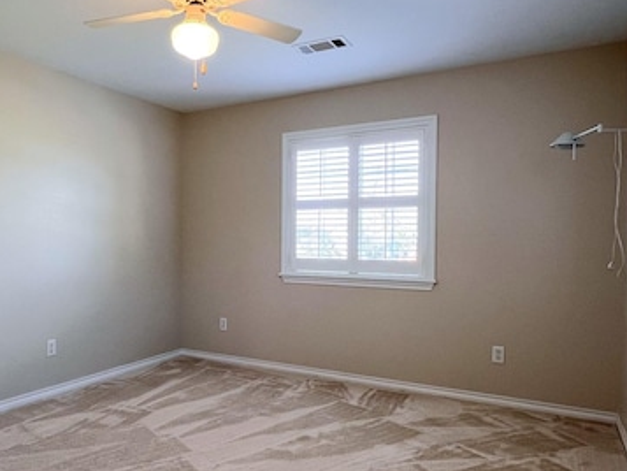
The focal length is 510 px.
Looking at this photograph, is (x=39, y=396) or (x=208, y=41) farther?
(x=39, y=396)

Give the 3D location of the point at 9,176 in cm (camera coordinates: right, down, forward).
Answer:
(-221, -43, 342)

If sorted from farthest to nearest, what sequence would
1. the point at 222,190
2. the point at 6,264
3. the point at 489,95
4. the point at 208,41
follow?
the point at 222,190, the point at 489,95, the point at 6,264, the point at 208,41

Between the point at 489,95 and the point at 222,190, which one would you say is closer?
the point at 489,95

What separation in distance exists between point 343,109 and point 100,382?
10.3 ft

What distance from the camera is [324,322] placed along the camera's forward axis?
181 inches

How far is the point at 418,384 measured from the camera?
427cm

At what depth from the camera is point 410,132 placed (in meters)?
4.34

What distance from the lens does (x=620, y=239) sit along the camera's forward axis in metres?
3.71

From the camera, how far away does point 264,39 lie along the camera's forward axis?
334 cm

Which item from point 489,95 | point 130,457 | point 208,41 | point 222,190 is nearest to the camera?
point 208,41

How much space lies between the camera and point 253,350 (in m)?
4.87

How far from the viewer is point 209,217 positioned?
506 cm

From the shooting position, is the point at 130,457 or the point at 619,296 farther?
the point at 619,296

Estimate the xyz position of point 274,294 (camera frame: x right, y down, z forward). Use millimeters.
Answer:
(-393, 557, 4791)

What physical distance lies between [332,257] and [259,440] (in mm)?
1910

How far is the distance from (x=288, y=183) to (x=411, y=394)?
2.09 meters

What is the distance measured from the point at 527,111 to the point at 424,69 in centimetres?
81

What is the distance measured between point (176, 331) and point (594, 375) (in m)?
3.58

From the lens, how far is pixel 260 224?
4856 millimetres

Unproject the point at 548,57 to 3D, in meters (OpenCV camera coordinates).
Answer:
(1.61, -1.25, 3.93)

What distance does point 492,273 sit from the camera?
13.4 feet

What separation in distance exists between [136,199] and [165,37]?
1.80 m
